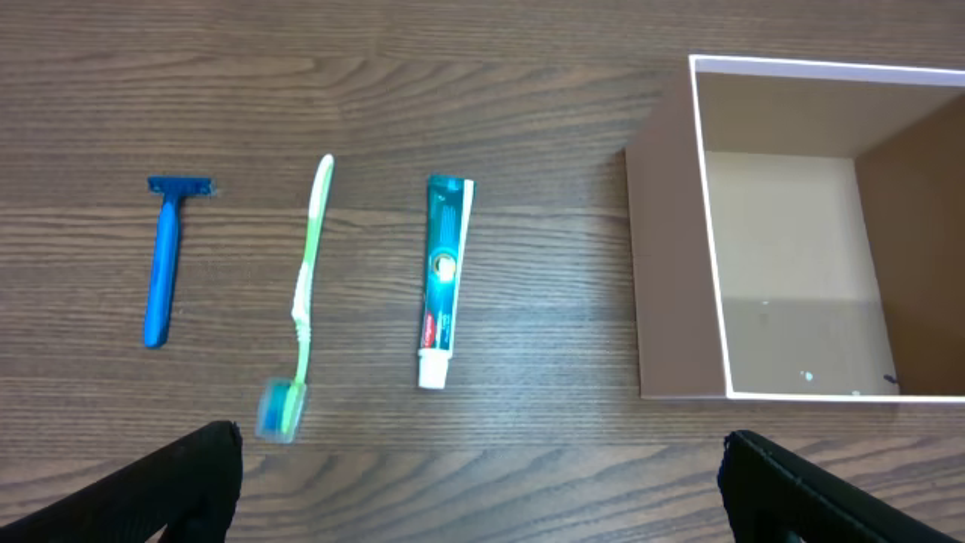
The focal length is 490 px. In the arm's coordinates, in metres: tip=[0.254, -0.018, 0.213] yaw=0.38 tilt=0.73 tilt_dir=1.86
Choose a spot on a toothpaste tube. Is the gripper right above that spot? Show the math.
Toothpaste tube: at (450, 189)
Where the gripper would land: (452, 419)
Gap right in the image ≈ -0.005 m
Gap up in the image ≈ 0.154 m
Image right, in the arm's axes = (cos(yaw), sin(yaw)) = (cos(0.38), sin(0.38)) = (0.929, 0.371)
Image up, in the arm's axes = (-sin(yaw), cos(yaw)) = (-0.371, 0.929)
Move = gap right · image right + gap up · image up = -0.005 · (0.929, 0.371) + 0.154 · (-0.371, 0.929) = (-0.062, 0.141) m
Target = tip + move = (0.254, -0.018) + (-0.062, 0.141) = (0.192, 0.123) m
Distance to move = √((-0.062)² + 0.141²) = 0.154 m
Lined up (within 0.02 m)? 0.154 ≥ 0.02, so no
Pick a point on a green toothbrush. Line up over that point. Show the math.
Green toothbrush: at (282, 398)
Where the gripper would land: (452, 419)
Gap right in the image ≈ -0.101 m
Gap up in the image ≈ 0.011 m
Image right, in the arm's axes = (cos(yaw), sin(yaw)) = (cos(0.38), sin(0.38)) = (0.929, 0.371)
Image up, in the arm's axes = (-sin(yaw), cos(yaw)) = (-0.371, 0.929)
Move = gap right · image right + gap up · image up = -0.101 · (0.929, 0.371) + 0.011 · (-0.371, 0.929) = (-0.098, -0.027) m
Target = tip + move = (0.254, -0.018) + (-0.098, -0.027) = (0.156, -0.045) m
Distance to move = √((-0.098)² + (-0.027)²) = 0.102 m
Already lined up (within 0.02 m)? 0.102 ≥ 0.02, so no
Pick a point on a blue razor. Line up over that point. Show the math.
Blue razor: at (178, 187)
Where the gripper would land: (452, 419)
Gap right in the image ≈ -0.185 m
Gap up in the image ≈ 0.145 m
Image right, in the arm's axes = (cos(yaw), sin(yaw)) = (cos(0.38), sin(0.38)) = (0.929, 0.371)
Image up, in the arm's axes = (-sin(yaw), cos(yaw)) = (-0.371, 0.929)
Move = gap right · image right + gap up · image up = -0.185 · (0.929, 0.371) + 0.145 · (-0.371, 0.929) = (-0.226, 0.066) m
Target = tip + move = (0.254, -0.018) + (-0.226, 0.066) = (0.028, 0.048) m
Distance to move = √((-0.226)² + 0.066²) = 0.235 m
Already lined up (within 0.02 m)? 0.235 ≥ 0.02, so no
